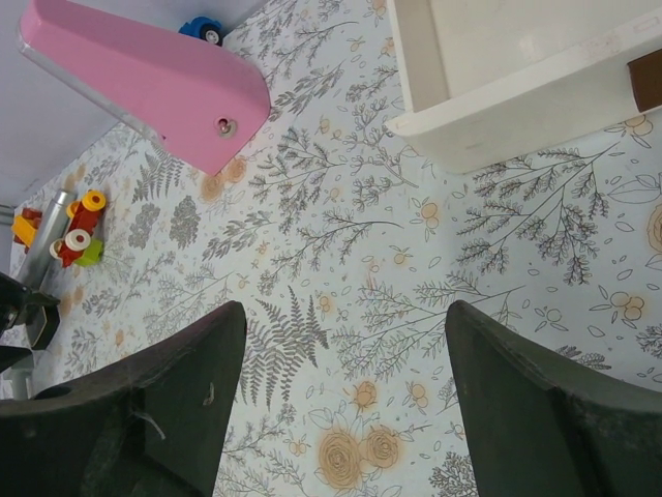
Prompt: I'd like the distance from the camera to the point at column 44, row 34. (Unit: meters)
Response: About 0.341m

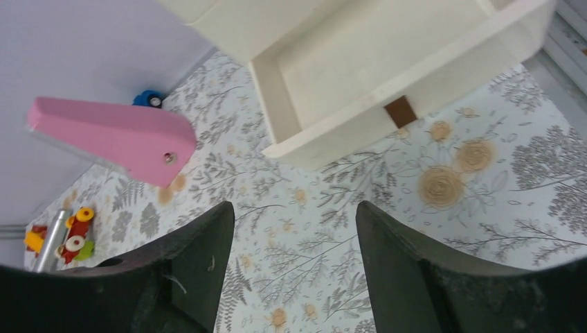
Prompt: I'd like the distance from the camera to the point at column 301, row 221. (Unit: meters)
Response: About 0.360m

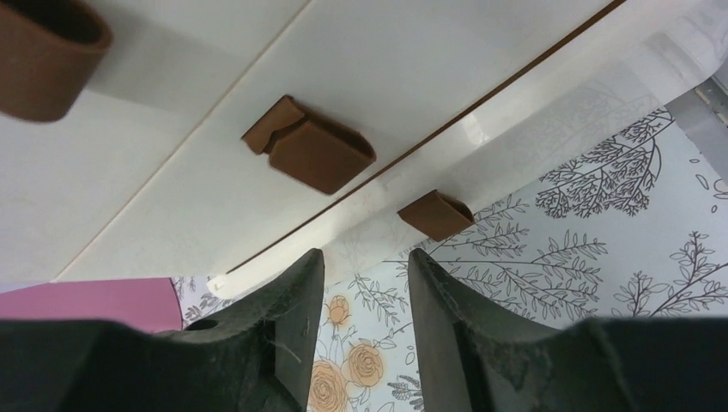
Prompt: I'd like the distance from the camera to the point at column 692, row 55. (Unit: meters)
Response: About 0.123m

